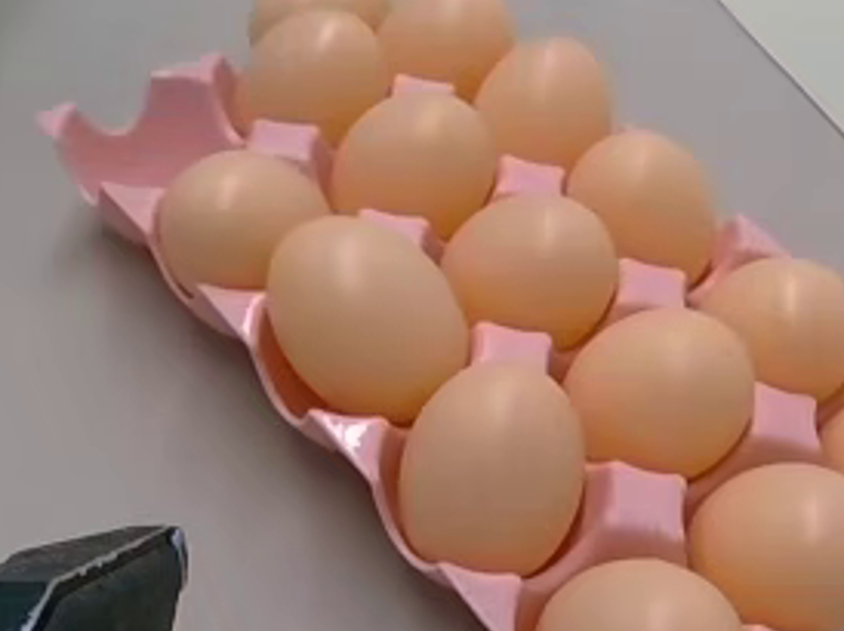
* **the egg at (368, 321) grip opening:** 48 mm
